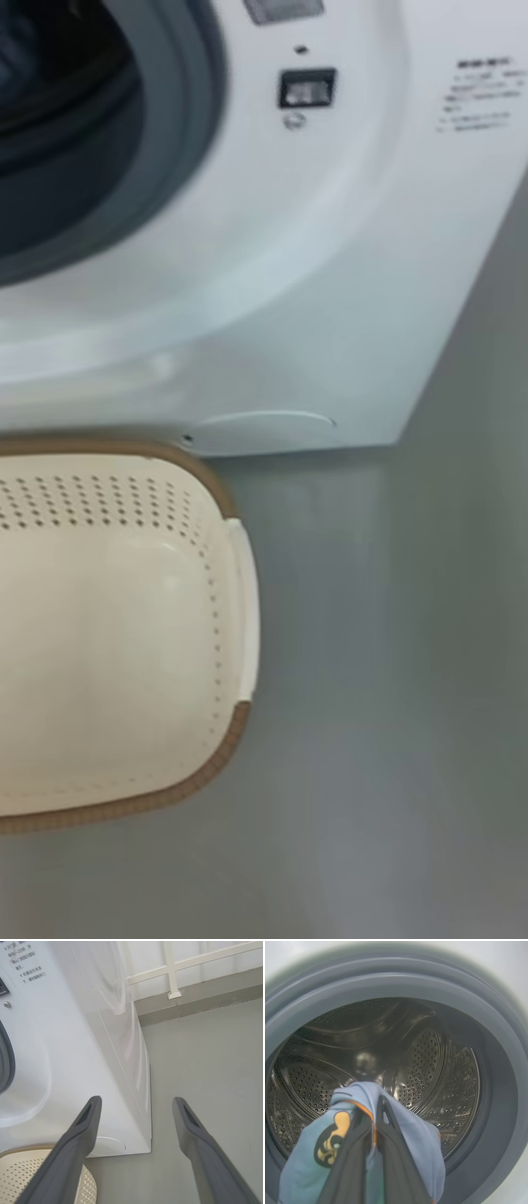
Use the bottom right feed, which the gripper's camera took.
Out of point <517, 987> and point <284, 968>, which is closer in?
point <284, 968>
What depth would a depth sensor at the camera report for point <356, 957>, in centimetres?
9.5 cm
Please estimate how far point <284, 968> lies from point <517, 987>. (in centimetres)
15.6 cm
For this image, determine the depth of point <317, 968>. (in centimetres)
9.1 cm
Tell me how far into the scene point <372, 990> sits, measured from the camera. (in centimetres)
10.6 cm
